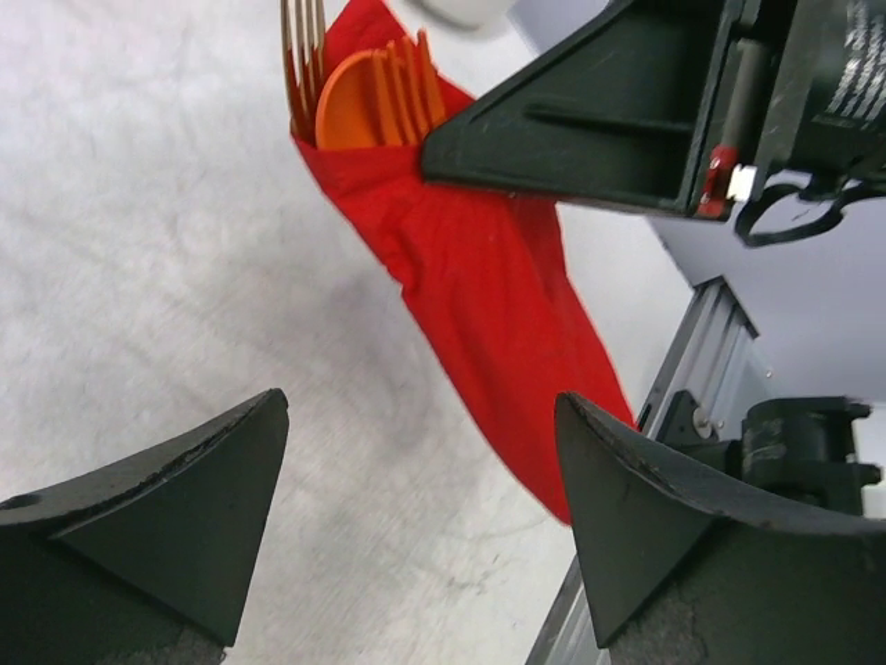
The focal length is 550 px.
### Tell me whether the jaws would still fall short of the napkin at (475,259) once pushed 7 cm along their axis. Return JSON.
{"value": false}

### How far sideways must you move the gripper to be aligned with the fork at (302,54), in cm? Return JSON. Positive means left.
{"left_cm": 3.4}

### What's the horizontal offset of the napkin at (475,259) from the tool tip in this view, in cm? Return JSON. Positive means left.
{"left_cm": -1.6}

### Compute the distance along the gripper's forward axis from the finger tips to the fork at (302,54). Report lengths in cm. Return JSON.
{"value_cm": 7.3}

